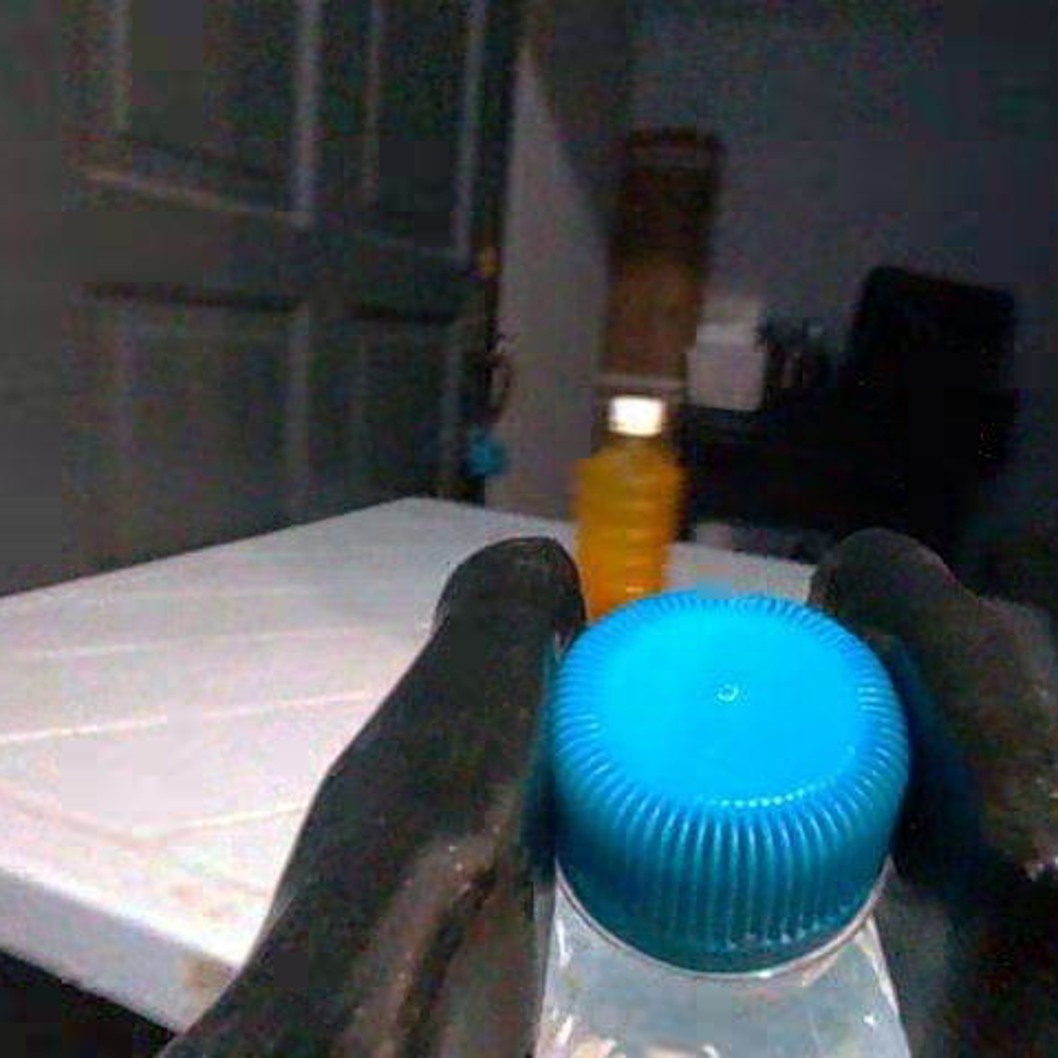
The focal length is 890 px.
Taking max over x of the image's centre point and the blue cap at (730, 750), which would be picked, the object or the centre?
The object
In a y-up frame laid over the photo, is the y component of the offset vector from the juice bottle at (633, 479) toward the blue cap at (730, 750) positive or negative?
Negative
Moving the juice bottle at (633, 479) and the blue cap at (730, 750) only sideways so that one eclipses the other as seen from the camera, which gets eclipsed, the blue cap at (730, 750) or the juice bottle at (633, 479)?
The juice bottle
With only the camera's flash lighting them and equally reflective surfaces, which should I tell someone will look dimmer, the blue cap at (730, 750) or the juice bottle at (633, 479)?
The juice bottle
